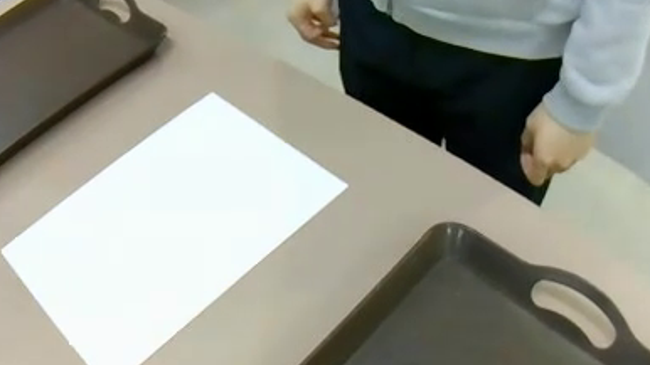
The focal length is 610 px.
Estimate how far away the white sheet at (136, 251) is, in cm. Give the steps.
Physical size ≈ 29.4 cm
Edge pixels: (54, 320), (275, 136)
Apparent size = sqrt((275 - 54)^2 + (320 - 136)^2) = 288 px
Distance from the camera = focal length * physical size / apparent size = 610 * 29.4 / 288 = 62.3 cm
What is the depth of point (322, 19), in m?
0.88
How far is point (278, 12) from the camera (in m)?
2.19
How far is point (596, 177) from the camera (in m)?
1.71
